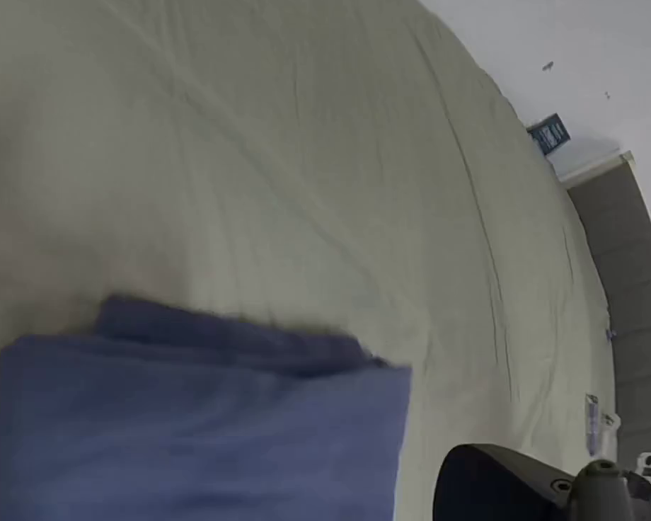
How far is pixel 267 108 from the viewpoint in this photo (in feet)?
0.953

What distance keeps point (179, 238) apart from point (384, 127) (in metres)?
0.284

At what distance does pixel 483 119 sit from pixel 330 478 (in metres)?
0.785

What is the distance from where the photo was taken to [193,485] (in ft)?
0.474

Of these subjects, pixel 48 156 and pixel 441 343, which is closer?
pixel 48 156

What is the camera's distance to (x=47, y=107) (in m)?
0.168

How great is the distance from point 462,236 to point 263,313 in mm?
310

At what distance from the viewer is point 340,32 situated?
0.443m

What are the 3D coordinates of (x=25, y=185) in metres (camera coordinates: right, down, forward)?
(-0.142, -0.037, 0.152)

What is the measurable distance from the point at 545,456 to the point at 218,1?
0.702m

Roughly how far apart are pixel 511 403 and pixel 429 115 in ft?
1.262

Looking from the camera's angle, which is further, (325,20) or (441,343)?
(325,20)

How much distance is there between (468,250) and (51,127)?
431 millimetres

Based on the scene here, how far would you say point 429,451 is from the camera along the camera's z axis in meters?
0.306

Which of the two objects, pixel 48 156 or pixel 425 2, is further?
pixel 425 2

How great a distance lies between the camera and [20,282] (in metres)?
0.141

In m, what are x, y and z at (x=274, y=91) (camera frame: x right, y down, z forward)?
(-0.036, -0.136, 0.303)

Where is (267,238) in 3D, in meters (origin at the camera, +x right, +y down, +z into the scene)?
(-0.036, -0.014, 0.249)

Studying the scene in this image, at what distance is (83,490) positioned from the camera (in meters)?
0.114

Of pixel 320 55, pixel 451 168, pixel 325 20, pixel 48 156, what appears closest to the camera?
pixel 48 156

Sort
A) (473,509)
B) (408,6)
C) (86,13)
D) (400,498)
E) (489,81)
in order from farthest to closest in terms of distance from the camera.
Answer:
(489,81) → (408,6) → (400,498) → (86,13) → (473,509)

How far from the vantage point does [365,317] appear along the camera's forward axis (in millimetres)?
292

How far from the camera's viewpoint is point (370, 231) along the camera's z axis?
0.329m
